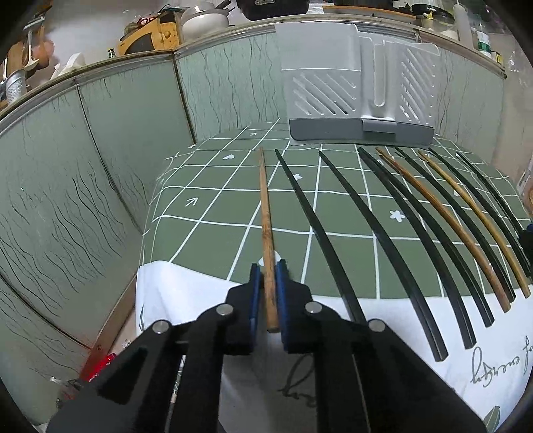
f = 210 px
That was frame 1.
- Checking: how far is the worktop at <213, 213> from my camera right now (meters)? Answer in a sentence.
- It's about 0.181 m away.
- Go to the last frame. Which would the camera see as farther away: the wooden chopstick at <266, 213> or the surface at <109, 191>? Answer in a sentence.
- It's the surface at <109, 191>.
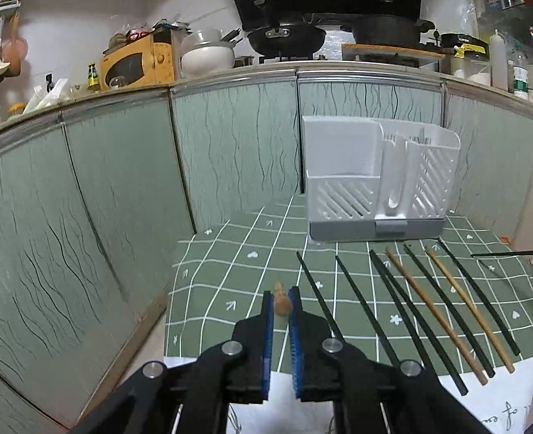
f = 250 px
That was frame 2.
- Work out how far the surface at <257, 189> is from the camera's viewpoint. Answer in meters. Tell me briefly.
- 0.869 m, roughly.
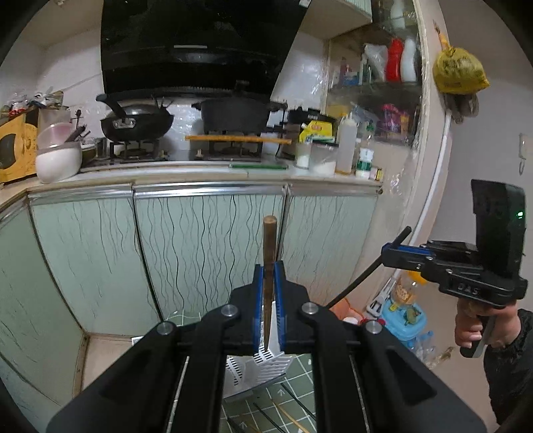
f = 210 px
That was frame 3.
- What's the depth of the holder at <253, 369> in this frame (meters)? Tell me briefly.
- 0.235 m.
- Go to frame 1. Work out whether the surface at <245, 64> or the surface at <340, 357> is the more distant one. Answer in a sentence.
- I'd go with the surface at <245, 64>.
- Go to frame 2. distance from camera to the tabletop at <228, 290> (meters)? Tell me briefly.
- 0.307 m, roughly.
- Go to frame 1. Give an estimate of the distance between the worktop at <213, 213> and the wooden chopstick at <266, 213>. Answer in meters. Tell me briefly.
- Looks like 0.051 m.
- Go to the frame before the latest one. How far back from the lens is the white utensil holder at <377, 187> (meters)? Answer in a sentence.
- Its depth is about 0.331 m.
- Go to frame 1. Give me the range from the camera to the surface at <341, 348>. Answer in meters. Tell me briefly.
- 0.055 m or so.
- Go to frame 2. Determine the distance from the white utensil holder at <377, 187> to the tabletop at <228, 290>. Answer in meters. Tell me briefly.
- Straight line: 0.245 m.
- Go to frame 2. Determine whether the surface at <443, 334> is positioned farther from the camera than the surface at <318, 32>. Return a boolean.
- False
